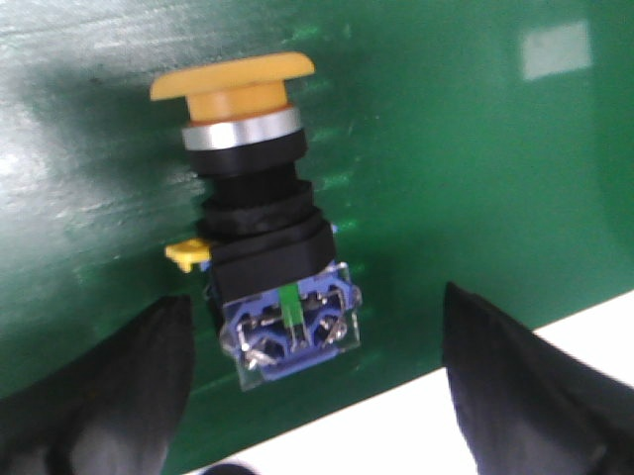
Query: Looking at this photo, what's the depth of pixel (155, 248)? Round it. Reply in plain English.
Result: Roughly 13 centimeters from the viewpoint.
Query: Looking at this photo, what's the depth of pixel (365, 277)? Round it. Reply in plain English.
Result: Roughly 14 centimeters from the viewpoint.
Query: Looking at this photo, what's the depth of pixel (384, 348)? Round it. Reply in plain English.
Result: Roughly 15 centimeters from the viewpoint.
